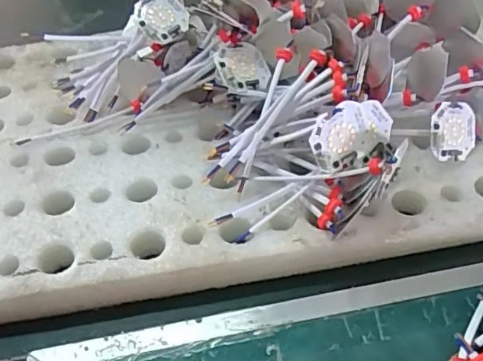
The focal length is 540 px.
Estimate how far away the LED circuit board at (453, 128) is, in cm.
44.3
